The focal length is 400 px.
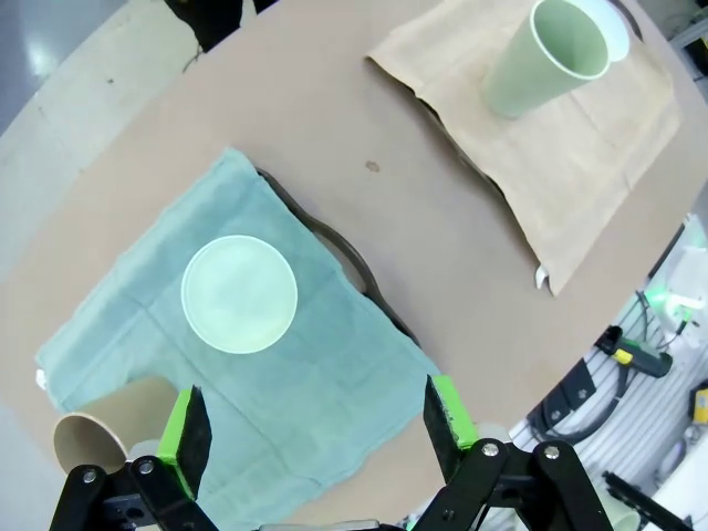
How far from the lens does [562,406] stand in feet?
1.962

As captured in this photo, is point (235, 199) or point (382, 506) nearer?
point (235, 199)

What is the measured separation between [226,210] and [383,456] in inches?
13.31

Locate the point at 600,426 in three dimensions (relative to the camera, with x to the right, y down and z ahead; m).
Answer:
(0.475, 0.285, 0.608)

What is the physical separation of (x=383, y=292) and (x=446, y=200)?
126 millimetres

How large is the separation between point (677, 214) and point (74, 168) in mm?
1740

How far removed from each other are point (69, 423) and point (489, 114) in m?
0.548

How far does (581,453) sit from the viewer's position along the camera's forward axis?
0.621 meters

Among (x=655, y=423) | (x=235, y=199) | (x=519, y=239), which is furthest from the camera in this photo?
(x=655, y=423)

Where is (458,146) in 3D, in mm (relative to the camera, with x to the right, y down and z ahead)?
(125, -141, 419)

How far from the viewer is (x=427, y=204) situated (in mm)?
437

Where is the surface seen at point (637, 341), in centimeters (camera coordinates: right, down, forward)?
(55.8, 12.9, 61.8)

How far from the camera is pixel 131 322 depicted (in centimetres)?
41.6

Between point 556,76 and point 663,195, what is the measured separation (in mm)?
334

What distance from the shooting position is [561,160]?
439 mm

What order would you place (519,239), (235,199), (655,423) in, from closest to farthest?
(235,199) → (519,239) → (655,423)

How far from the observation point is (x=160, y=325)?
42.0cm

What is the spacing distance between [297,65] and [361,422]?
41.1 centimetres

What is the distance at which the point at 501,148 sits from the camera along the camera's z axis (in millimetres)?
432

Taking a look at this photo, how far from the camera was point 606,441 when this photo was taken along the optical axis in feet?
2.050

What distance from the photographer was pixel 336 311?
0.428m

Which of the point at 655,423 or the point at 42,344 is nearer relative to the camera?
the point at 42,344

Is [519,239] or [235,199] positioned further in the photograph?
[519,239]
